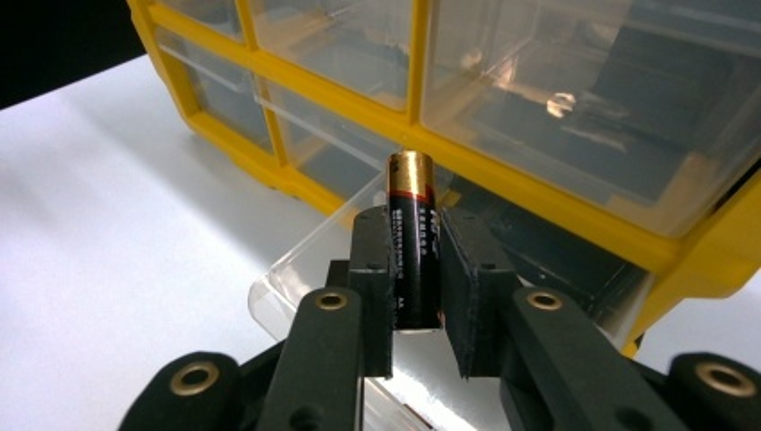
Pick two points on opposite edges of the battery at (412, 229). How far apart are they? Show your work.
True span ≈ 4.4 cm
Edges: (409, 151), (417, 329)
Span in pixels = sqrt((417 - 409)^2 + (329 - 151)^2) = 178 px
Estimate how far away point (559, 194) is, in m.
0.155
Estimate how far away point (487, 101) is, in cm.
15.3
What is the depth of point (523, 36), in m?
0.131
